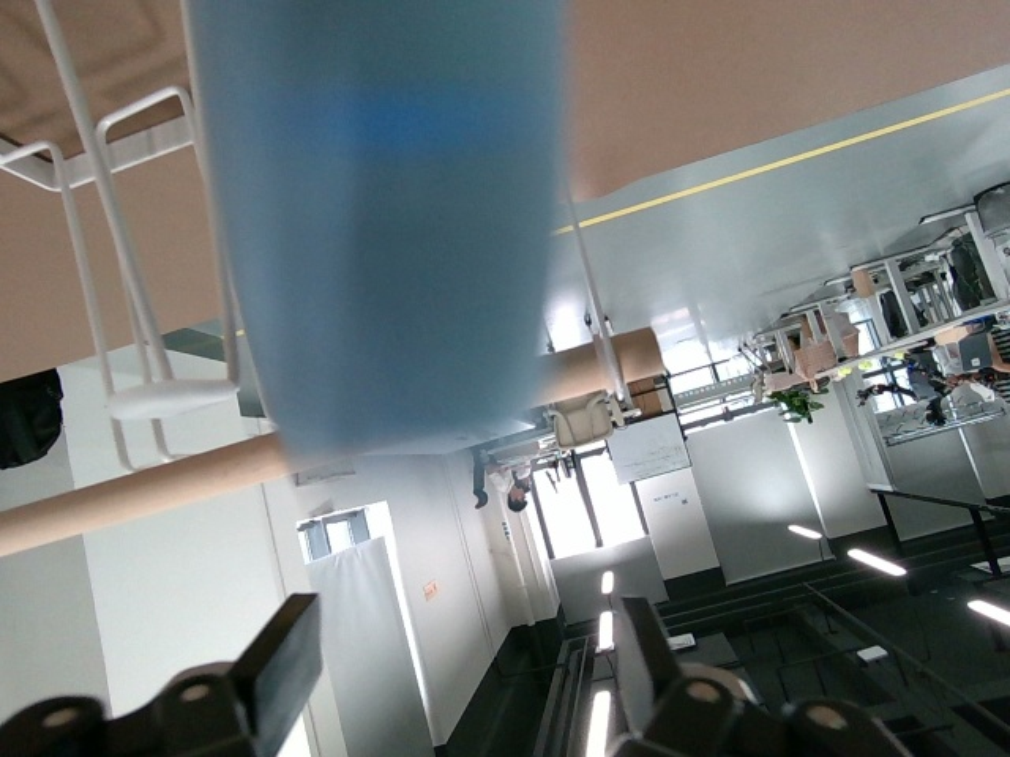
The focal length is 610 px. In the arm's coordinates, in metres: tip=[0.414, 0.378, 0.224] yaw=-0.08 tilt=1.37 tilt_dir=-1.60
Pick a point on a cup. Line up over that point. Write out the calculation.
Cup: pixel (379, 220)
Where the gripper would land: above the image
Offset right in the image ≈ 0.007 m
Offset up in the image ≈ 0.049 m, after correcting for the viewing angle (in raw pixels, the point is below the landing spot)
Image right, in the arm's axes = (cos(yaw), sin(yaw)) = (cos(-0.08), sin(-0.08)) = (0.997, -0.080)
Image up, in the arm's axes = (-sin(yaw), cos(yaw)) = (0.080, 0.997)
Move = offset right × image right + offset up × image up = 0.007 × (0.997, -0.080) + 0.049 × (0.080, 0.997) = (0.011, 0.048) m
Goal = tip + move = (0.414, 0.378) + (0.011, 0.048) = (0.425, 0.426) m
Distance to move = √(0.011² + 0.048²) = 0.049 m
Lined up before the move (within 0.02 m)? 0.049 ≥ 0.02, so no
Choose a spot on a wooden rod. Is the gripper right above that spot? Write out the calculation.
Wooden rod: pixel (127, 491)
Where the gripper would land: above the image
Offset right in the image ≈ -0.092 m
Offset up in the image ≈ -0.012 m
Image right, in the arm's axes = (cos(yaw), sin(yaw)) = (cos(-0.08), sin(-0.08)) = (0.997, -0.080)
Image up, in the arm's axes = (-sin(yaw), cos(yaw)) = (0.080, 0.997)
Move = offset right × image right + offset up × image up = -0.092 × (0.997, -0.080) + (-0.012) × (0.080, 0.997) = (-0.093, -0.005) m
Goal = tip + move = (0.414, 0.378) + (-0.093, -0.005) = (0.321, 0.373) m
Distance to move = √((-0.093)² + (-0.005)²) = 0.093 m
Lined up (within 0.02 m)? 0.093 ≥ 0.02, so no
